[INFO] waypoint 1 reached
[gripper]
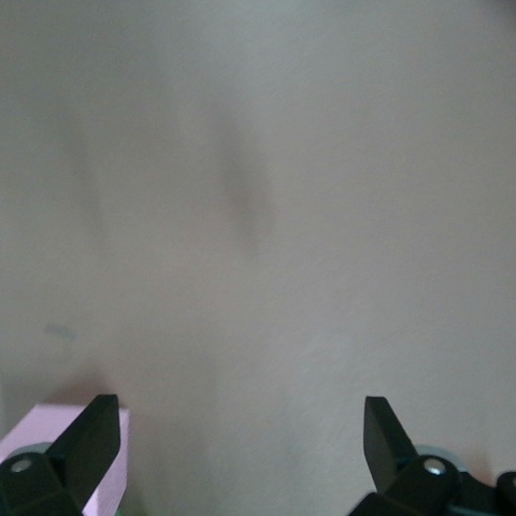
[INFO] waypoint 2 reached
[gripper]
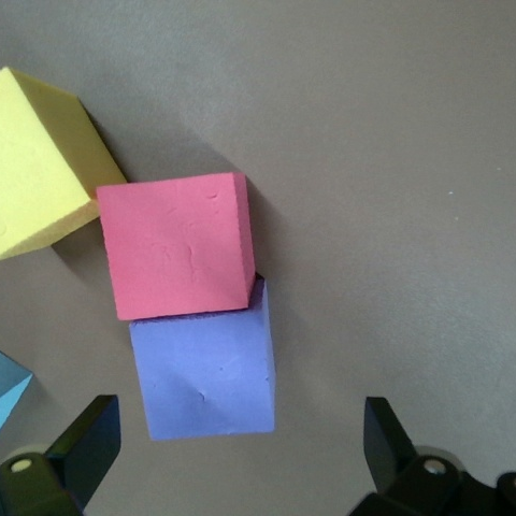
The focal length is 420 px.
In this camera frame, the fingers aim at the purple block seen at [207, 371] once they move up.
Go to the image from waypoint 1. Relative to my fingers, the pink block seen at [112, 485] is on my left.
